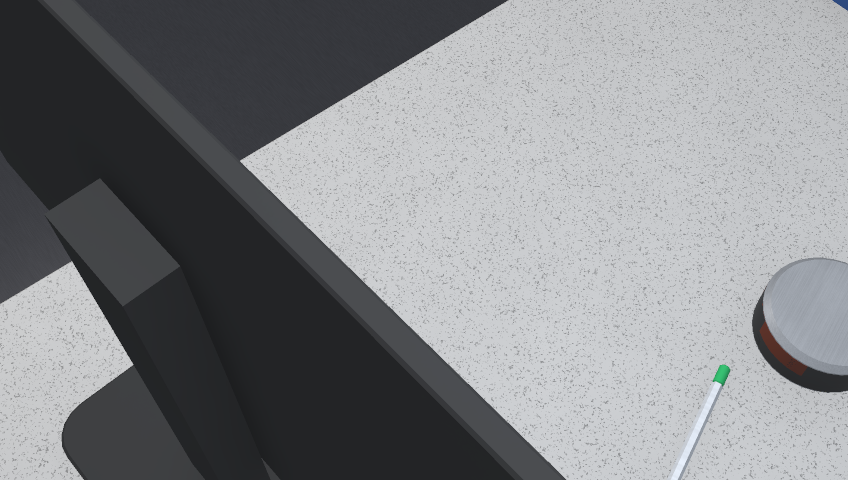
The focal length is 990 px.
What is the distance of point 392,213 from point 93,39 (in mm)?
444

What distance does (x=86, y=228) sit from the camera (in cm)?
37.4

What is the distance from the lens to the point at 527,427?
2.051 feet

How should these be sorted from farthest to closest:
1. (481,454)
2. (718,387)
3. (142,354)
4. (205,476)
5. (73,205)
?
(718,387)
(205,476)
(142,354)
(73,205)
(481,454)

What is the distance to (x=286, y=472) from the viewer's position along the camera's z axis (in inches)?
19.55

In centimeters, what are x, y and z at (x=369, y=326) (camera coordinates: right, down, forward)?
(-1.3, 2.0, 22.8)

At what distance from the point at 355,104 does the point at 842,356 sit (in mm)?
394

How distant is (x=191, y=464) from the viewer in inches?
23.79

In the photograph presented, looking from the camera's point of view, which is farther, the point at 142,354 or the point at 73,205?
the point at 142,354

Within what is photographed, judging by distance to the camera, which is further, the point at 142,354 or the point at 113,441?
the point at 113,441

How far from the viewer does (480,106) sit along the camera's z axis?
770 mm

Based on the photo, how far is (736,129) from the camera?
75.4 centimetres

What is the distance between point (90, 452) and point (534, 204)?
0.344 meters

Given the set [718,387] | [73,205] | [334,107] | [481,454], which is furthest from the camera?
[334,107]

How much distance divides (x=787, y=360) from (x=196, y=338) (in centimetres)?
39.0

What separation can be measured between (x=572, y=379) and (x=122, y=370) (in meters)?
0.295

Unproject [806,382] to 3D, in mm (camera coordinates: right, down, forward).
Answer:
(242, 90, 626)

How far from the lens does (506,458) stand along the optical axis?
210mm

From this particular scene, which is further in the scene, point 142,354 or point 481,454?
point 142,354

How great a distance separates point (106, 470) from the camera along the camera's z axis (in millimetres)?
603

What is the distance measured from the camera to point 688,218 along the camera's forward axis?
71.0 centimetres

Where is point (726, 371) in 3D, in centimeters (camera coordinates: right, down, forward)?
(19.5, 8.5, 63.6)

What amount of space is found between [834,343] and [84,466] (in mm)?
469
